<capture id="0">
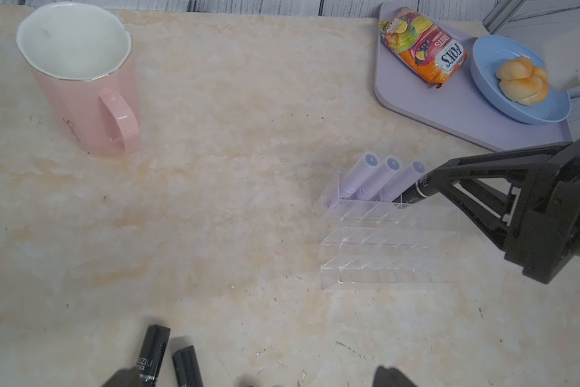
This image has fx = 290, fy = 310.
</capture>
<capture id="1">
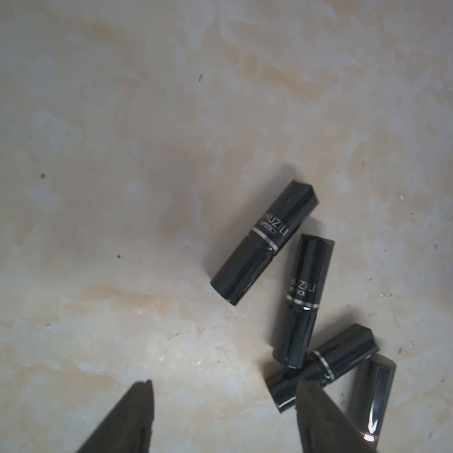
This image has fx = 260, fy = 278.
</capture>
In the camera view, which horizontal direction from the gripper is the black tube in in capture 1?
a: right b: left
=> a
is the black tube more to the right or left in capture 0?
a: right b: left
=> b
